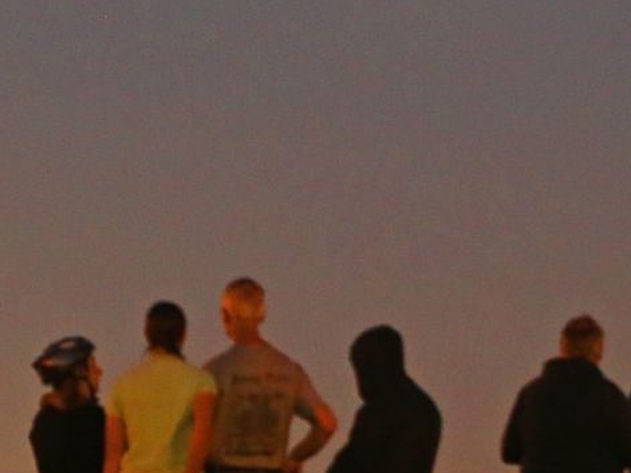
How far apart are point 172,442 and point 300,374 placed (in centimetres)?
84

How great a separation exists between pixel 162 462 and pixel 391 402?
1.33 metres

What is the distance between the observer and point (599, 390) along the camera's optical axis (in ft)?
48.4

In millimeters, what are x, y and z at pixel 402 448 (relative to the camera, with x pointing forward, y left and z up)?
(14175, -436, -1061)

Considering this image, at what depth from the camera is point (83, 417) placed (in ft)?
46.5

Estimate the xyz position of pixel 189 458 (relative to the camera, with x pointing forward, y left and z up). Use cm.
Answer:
(1343, 60, -105)

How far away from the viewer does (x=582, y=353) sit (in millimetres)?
14956

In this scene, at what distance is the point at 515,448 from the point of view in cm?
1511

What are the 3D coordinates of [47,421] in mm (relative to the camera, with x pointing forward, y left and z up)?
(14196, 1339, -925)

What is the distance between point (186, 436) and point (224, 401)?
0.40 m

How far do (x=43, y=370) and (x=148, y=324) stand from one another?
28.7 inches

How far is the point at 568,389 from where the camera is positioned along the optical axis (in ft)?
48.5

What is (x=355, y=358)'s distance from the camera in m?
14.3

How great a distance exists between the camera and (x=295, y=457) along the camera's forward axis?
14092 millimetres

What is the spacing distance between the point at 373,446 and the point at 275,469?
524mm

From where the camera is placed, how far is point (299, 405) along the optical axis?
1400 cm

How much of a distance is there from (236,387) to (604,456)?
2164mm

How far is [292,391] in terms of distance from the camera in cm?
1395
